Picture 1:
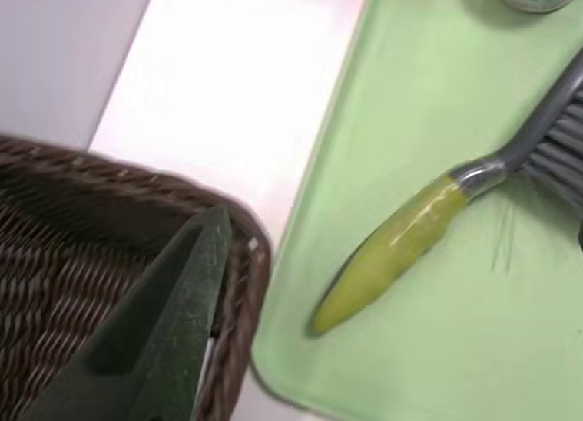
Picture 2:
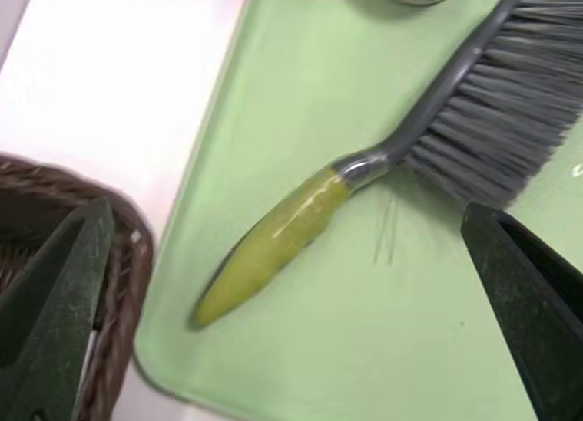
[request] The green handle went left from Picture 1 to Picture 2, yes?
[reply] Yes
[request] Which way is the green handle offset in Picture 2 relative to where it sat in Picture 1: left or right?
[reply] Left
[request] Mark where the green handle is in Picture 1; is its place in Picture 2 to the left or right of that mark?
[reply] Left
